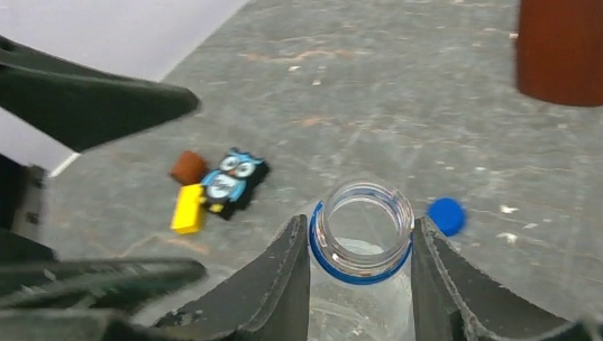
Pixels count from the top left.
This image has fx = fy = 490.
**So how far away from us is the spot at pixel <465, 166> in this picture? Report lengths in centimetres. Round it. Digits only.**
40

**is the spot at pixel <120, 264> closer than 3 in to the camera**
no

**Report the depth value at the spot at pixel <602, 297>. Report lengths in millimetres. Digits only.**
299

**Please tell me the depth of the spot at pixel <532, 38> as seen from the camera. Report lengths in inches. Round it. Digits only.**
14

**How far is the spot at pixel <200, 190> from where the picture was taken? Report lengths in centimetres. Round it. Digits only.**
51

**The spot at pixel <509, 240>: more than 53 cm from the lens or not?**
no

